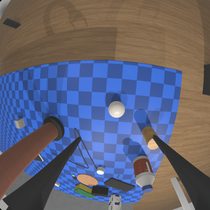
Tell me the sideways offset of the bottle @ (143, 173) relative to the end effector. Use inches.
Looks like 3.1 inches to the right.
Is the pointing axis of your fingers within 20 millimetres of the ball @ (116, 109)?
yes
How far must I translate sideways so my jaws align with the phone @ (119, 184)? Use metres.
I'd say 0.013 metres to the right.
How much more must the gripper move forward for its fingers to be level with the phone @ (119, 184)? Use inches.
I'd say 6.6 inches.
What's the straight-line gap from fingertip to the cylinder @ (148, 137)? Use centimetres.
approx 14.7 centimetres
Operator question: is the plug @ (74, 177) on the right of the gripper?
no
